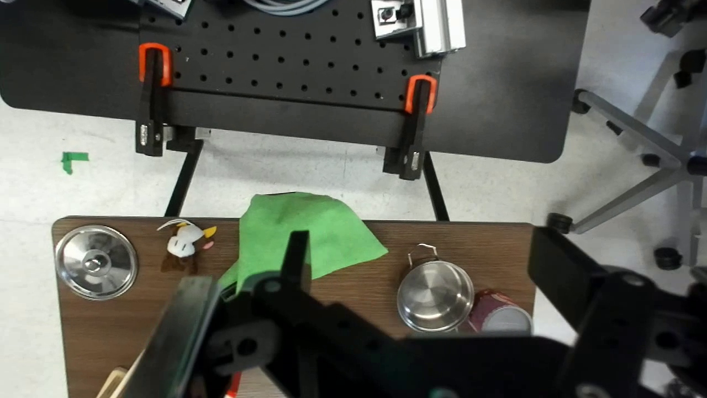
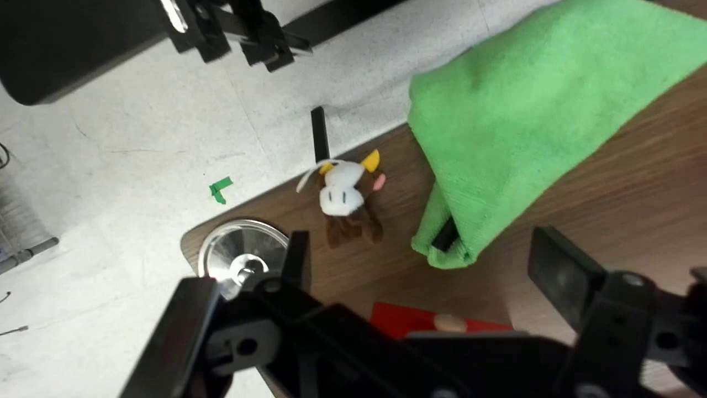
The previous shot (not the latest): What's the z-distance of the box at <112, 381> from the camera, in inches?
21.1
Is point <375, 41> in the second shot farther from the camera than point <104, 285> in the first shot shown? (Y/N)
Y
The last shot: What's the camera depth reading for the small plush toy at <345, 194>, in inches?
11.3
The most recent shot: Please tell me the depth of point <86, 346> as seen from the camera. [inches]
54.6
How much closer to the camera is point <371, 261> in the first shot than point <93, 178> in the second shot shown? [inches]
25.0
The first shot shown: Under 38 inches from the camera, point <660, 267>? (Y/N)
N
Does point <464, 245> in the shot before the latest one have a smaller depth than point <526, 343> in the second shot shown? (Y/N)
N
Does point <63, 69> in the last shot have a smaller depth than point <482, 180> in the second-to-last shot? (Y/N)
Y
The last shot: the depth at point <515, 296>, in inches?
12.6
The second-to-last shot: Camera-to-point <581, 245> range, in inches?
49.1
